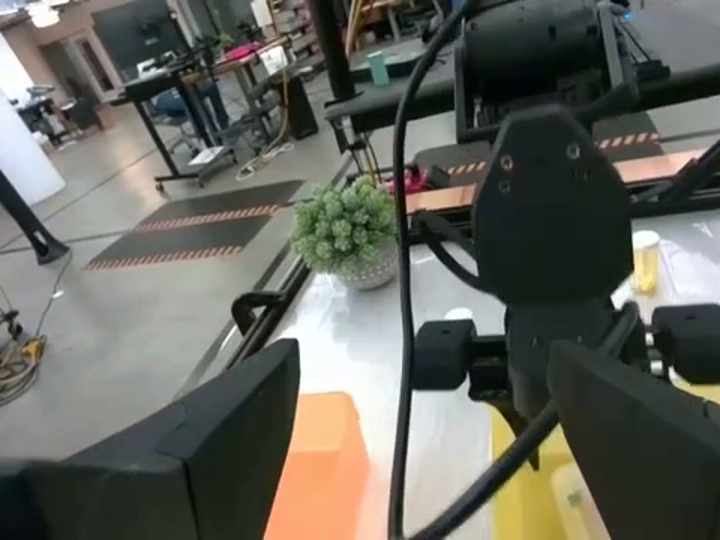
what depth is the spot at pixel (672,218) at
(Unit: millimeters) Approximately 569 mm.
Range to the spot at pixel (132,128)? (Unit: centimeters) It's roughly 550.8 cm from the lens.
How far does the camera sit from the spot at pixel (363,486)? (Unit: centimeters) I'd say 42.2 cm.
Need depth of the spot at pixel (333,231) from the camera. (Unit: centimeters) Somewhere near 59.8 cm.
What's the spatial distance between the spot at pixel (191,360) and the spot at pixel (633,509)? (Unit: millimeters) 2370 mm or so.
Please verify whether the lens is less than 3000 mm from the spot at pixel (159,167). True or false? false
